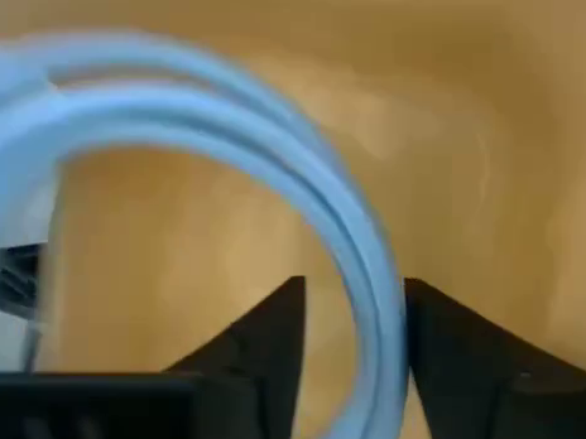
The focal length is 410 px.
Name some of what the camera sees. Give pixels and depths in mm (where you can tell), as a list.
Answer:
- tan bin (513, 144): 129 mm
- pale blue-white USB cable (224, 107)

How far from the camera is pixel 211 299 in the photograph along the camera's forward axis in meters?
0.181

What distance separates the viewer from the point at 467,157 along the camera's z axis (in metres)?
0.136

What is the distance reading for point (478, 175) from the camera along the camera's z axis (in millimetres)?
135

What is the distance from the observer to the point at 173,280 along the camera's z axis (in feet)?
0.602

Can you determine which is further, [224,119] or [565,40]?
[565,40]

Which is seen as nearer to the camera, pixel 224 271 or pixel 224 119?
pixel 224 119

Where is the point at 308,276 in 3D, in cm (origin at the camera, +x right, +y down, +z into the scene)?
(0.7, 2.3, 16.5)

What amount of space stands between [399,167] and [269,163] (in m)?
0.064

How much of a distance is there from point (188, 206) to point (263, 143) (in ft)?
0.287

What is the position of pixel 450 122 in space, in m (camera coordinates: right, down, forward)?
(0.054, -0.033, 0.138)

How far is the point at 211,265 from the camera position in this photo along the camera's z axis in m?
0.180

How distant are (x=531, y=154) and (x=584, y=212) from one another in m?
0.024

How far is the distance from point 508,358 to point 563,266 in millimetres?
83

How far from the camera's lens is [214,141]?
4.04 inches

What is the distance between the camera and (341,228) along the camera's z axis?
9.8 cm

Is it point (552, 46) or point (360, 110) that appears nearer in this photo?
point (552, 46)

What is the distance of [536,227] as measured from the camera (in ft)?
0.420
